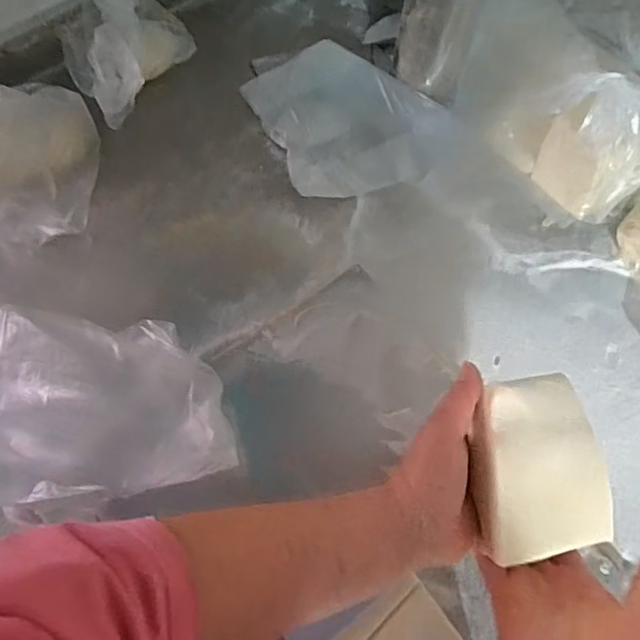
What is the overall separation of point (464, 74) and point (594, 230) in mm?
259

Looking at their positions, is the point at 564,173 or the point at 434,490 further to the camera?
the point at 564,173

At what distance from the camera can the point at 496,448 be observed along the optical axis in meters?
0.354

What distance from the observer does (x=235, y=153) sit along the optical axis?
0.664 meters

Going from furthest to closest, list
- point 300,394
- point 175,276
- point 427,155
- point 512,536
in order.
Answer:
1. point 427,155
2. point 175,276
3. point 300,394
4. point 512,536

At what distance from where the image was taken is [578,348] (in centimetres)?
59.9

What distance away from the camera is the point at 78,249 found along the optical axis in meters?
0.609

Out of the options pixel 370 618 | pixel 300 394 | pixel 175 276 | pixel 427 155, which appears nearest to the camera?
pixel 370 618

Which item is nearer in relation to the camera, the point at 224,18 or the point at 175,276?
the point at 175,276

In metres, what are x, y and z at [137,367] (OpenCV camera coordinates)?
(-0.160, 0.041, 0.477)

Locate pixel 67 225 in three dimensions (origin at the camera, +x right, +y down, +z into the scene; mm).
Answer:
(-277, -103, 591)

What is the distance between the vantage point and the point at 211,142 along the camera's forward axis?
2.199 ft

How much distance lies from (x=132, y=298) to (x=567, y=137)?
0.506 metres

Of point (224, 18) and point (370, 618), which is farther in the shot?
point (224, 18)

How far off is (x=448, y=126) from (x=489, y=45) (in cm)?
12.2

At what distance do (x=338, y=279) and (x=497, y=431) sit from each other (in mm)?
273

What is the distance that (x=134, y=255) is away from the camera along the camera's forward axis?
0.604 metres

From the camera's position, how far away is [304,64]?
0.688 metres

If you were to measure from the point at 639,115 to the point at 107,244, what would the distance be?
0.571m

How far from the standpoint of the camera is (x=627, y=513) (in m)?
0.549

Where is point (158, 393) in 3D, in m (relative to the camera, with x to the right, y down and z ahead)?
(-0.144, 0.065, 0.486)

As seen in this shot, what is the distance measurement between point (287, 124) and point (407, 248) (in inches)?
8.71

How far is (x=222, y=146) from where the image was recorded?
66.8 centimetres
